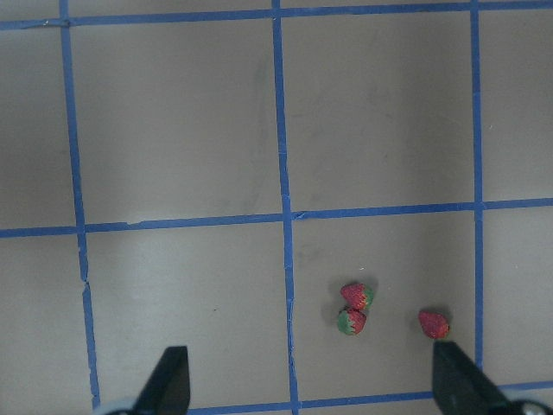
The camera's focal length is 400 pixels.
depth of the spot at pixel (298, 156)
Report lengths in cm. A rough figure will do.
Its depth is about 48 centimeters.

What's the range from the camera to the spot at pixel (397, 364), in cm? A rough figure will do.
I'd estimate 51 centimeters.

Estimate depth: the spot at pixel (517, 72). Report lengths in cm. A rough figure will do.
Maybe 48 centimeters.

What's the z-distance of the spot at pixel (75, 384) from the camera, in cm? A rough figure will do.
49 centimeters, roughly.

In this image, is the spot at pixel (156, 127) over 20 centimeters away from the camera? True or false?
true

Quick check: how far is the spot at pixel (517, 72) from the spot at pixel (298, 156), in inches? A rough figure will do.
Somewhere around 11 inches.

